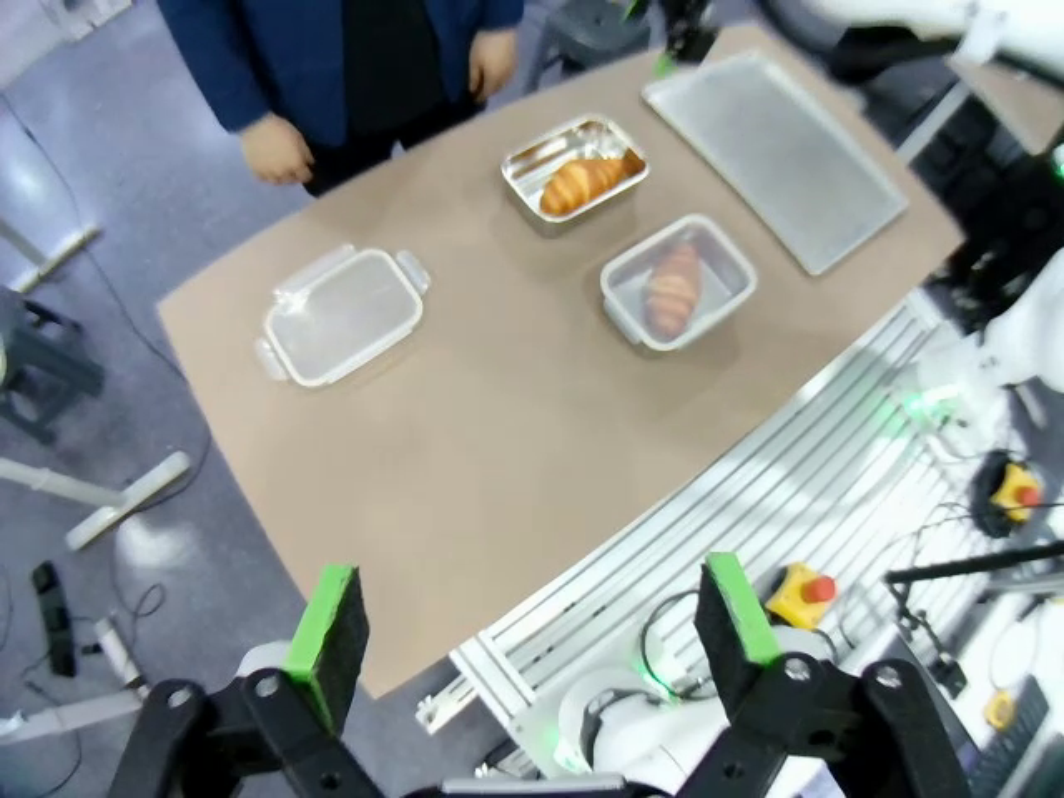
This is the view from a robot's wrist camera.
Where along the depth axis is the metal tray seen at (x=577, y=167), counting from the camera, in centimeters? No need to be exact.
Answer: 77
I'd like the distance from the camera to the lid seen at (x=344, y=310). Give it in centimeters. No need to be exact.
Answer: 73
